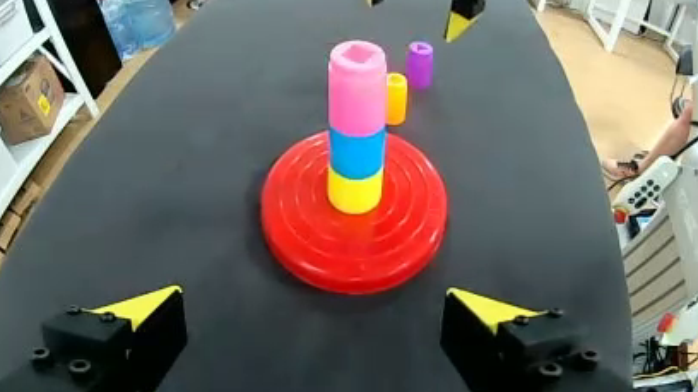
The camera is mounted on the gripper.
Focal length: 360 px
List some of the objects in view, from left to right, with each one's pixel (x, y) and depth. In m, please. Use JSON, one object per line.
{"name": "brown cardboard box", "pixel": [29, 192], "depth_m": 1.218}
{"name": "red round plate", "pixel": [327, 249], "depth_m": 0.284}
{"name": "pink cylinder block", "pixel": [356, 71], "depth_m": 0.208}
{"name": "yellow cylinder block", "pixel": [360, 196], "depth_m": 0.286}
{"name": "yellow cylinder block", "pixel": [396, 83], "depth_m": 0.377}

